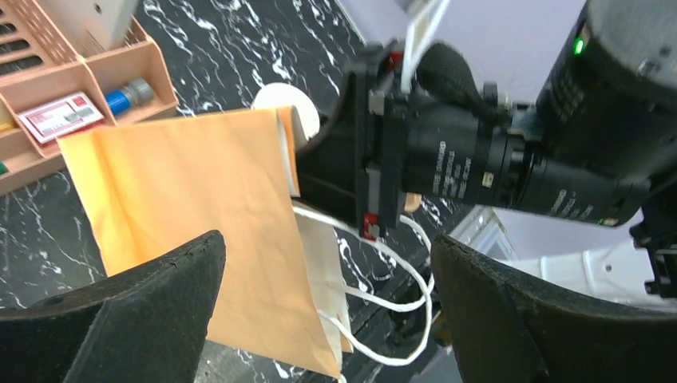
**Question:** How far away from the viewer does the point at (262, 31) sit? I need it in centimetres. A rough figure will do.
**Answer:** about 62 centimetres

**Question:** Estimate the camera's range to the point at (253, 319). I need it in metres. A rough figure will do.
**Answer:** about 0.27 metres

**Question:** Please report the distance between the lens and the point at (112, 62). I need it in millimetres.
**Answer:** about 396 millimetres

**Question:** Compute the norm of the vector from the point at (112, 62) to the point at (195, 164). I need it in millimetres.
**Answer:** about 256 millimetres

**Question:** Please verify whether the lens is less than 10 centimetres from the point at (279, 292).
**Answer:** no

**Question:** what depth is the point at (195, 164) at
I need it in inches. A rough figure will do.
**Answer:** about 10 inches

